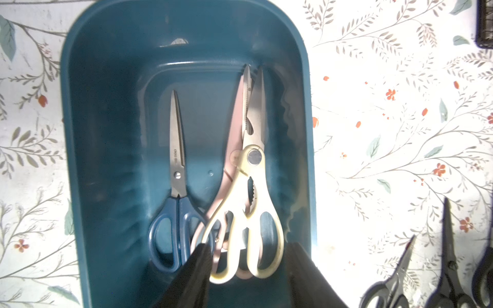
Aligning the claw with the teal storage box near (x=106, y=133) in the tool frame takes 11 centimeters left and 4 centimeters up.
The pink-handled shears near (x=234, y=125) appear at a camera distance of 18 centimeters.
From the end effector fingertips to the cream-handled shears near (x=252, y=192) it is 8 centimeters.
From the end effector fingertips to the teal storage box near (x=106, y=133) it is 13 centimeters.
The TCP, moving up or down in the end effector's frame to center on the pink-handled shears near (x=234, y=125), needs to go 3 centimeters up.
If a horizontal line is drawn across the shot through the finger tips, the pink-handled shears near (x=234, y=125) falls above it.
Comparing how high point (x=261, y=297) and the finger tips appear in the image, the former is lower.
